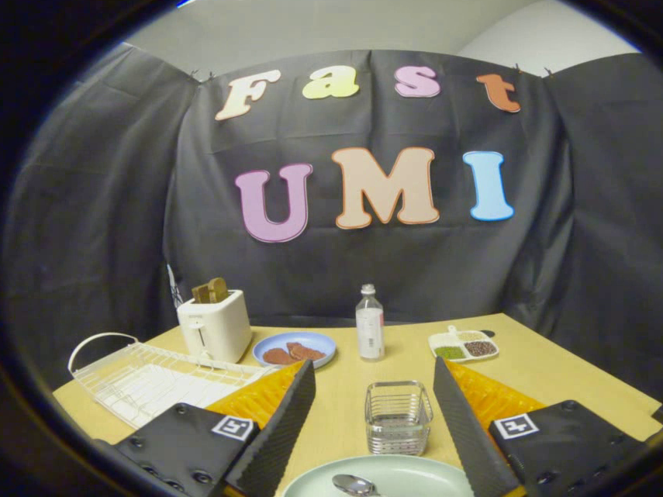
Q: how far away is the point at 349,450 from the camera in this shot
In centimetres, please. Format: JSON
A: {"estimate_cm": 23.5}
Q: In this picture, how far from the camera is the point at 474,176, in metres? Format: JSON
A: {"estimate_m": 0.809}
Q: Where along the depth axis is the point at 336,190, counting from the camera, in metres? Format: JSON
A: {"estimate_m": 0.879}
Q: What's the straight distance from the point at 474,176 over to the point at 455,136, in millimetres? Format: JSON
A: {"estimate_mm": 199}
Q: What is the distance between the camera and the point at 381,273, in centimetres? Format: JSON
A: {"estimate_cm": 88.2}
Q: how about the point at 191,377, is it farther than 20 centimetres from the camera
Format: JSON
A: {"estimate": true}
